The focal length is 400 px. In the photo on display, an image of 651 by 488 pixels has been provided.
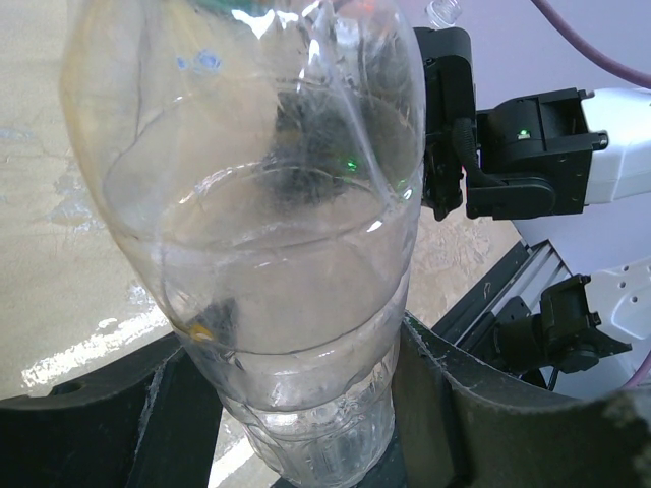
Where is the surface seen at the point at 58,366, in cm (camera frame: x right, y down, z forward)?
(-18.6, 8.1, 26.7)

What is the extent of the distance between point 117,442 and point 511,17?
30.00 inches

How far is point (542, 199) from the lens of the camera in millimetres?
256

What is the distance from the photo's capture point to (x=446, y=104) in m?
0.246

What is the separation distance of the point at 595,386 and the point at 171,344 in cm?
72.2

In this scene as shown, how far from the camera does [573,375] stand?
59.8 centimetres

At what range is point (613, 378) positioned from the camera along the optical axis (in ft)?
2.155

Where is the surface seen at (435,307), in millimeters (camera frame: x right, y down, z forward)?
(130, 76, 496)

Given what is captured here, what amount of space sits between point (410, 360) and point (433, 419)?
22 mm

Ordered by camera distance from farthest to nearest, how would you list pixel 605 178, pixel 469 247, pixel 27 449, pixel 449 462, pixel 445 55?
pixel 469 247 > pixel 605 178 > pixel 445 55 > pixel 449 462 > pixel 27 449

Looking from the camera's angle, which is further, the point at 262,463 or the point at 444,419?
the point at 262,463

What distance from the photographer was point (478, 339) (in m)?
0.509

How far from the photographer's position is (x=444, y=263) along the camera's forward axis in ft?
1.779

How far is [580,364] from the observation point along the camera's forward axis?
0.418 meters

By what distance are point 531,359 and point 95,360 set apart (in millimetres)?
454

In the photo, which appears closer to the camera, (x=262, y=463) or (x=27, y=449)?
(x=27, y=449)

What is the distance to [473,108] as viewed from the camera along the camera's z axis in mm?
245
